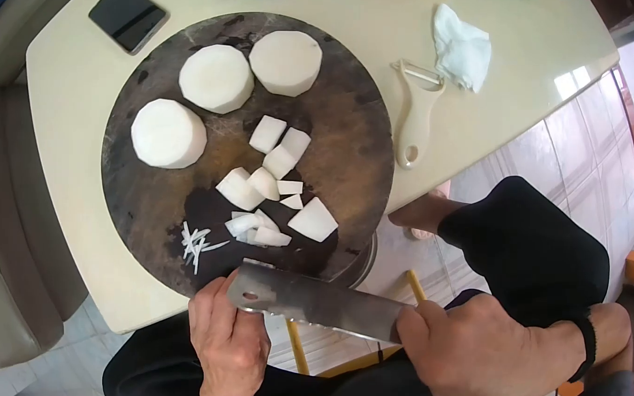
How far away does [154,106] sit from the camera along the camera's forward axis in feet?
0.722

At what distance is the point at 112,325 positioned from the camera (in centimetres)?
30.3

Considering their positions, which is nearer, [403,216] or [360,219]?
[360,219]

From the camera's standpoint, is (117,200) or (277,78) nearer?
(277,78)

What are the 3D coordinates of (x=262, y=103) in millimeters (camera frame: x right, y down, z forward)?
(-50, -90, 259)

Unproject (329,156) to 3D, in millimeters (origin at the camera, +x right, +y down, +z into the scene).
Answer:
(12, -38, 261)

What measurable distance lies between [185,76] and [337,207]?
182 mm

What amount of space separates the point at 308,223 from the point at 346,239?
0.039 meters

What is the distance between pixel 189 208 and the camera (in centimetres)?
26.1

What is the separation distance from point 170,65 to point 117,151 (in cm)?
11.2

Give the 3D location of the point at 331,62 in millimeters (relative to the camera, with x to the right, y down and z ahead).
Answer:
(18, -132, 258)

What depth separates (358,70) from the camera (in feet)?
0.848

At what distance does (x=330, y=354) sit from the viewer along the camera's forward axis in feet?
2.620

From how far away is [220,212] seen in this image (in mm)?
258

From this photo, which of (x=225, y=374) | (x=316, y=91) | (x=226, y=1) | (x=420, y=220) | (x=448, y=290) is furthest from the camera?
(x=448, y=290)

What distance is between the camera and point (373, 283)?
30.49 inches

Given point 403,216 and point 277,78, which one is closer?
point 277,78

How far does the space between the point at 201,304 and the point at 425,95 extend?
0.302 metres

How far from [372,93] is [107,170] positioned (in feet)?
0.960

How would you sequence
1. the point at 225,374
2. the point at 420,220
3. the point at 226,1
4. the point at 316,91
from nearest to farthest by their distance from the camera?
1. the point at 225,374
2. the point at 316,91
3. the point at 226,1
4. the point at 420,220

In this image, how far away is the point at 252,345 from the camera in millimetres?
206

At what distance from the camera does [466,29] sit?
0.936 feet

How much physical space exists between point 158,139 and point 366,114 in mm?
189
